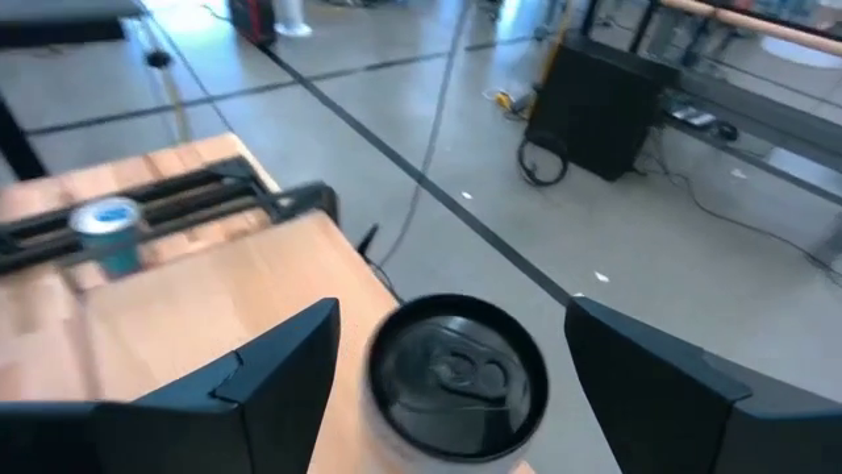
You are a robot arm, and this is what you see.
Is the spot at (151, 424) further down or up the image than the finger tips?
Down.
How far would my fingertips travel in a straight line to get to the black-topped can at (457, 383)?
Approximately 2.7cm.
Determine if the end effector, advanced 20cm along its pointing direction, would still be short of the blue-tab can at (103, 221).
Yes.
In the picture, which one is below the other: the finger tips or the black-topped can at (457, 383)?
The black-topped can at (457, 383).
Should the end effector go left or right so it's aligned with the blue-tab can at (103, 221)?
Left.
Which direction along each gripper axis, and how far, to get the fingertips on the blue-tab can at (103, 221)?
29.7cm left, then 6.5cm down, then 27.3cm forward.
